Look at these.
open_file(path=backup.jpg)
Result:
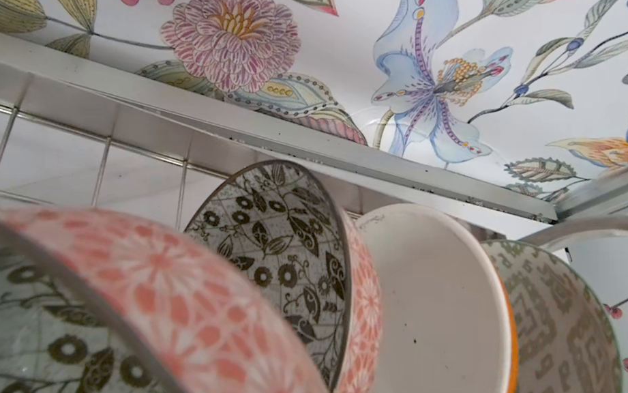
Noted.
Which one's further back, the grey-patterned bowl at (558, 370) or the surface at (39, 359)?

the grey-patterned bowl at (558, 370)

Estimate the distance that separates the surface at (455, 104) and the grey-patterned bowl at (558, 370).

~8.8 in

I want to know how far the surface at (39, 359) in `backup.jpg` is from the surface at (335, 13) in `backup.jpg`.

~10.0 in

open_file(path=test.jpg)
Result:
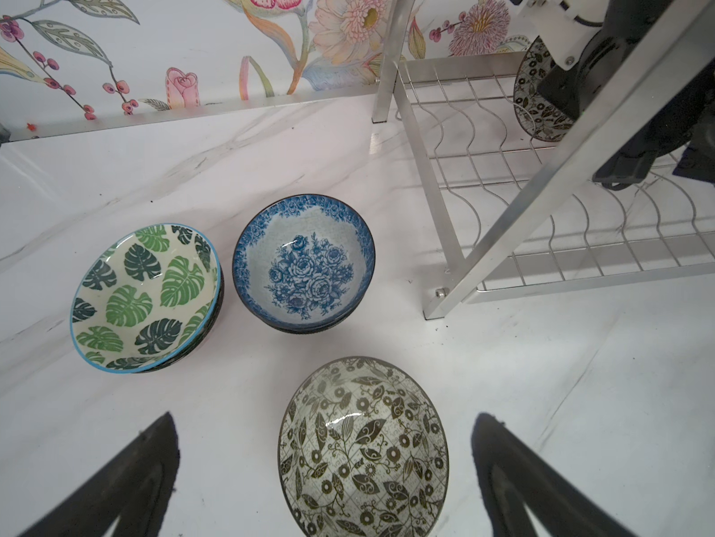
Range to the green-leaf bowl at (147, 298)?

~10.4 in

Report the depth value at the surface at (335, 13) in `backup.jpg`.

~11.8 in

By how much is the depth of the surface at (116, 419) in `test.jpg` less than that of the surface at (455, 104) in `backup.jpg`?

6.4 in

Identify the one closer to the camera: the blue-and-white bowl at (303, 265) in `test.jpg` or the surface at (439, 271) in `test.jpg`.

the blue-and-white bowl at (303, 265) in `test.jpg`

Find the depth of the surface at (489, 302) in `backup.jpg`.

~7.3 in

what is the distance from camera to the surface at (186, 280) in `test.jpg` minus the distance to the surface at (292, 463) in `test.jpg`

~2.8 in

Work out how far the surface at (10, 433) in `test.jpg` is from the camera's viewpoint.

~9.1 in

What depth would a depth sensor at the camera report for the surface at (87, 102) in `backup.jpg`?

~8.2 in

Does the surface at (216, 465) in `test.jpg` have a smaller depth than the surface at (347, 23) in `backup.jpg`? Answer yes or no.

yes

